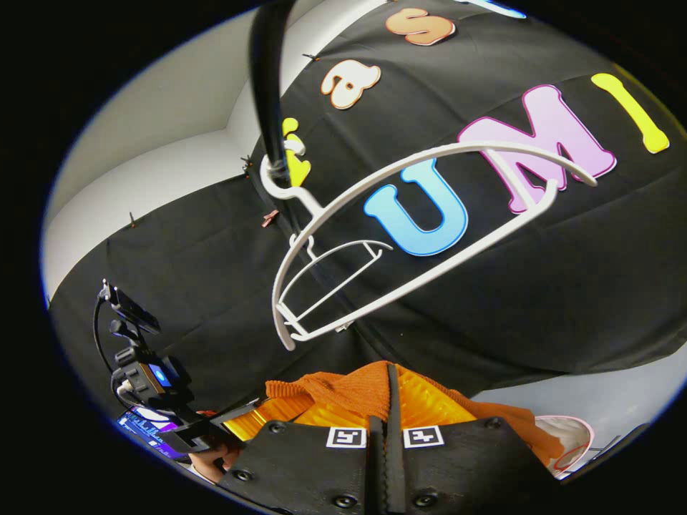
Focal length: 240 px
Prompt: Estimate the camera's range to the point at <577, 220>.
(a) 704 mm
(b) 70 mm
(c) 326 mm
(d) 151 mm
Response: c

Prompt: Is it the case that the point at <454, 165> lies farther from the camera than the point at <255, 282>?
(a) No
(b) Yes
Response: a

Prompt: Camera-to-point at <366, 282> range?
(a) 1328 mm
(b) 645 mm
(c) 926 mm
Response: c

